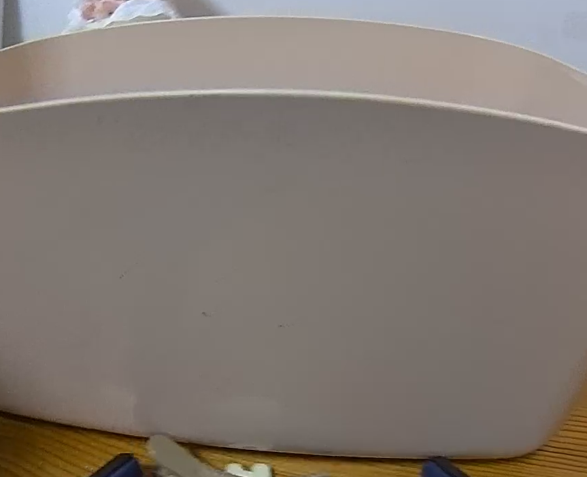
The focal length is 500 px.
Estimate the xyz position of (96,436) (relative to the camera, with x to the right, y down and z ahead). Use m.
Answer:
(-0.071, 0.068, 0.162)

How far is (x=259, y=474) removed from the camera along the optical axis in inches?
5.72

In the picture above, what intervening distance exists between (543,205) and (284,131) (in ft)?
0.168

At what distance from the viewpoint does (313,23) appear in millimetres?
267

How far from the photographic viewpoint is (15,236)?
10.8 cm

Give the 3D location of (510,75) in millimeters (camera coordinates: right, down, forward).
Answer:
(114, -92, 248)

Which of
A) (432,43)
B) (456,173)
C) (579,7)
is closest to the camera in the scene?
(456,173)

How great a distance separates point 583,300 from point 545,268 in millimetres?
16

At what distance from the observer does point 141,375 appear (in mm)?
133

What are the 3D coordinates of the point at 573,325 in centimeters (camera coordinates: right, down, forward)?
(6.8, 1.8, 10.9)

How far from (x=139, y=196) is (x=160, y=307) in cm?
3.1

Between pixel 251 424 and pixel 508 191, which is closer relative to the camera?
pixel 508 191

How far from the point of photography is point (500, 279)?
4.04 inches

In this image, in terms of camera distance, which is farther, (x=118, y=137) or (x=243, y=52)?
(x=243, y=52)

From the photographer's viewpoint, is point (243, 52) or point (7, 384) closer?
point (7, 384)

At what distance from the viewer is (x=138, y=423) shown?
0.487 ft

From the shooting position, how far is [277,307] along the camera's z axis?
0.113 meters

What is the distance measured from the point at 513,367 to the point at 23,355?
5.48 inches

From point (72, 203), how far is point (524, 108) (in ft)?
0.747

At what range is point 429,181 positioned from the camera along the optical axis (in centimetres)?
9.1

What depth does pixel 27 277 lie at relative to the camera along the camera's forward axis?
0.115 meters

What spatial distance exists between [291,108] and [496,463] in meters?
0.141

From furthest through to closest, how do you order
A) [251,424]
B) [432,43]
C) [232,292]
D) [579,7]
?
[579,7], [432,43], [251,424], [232,292]
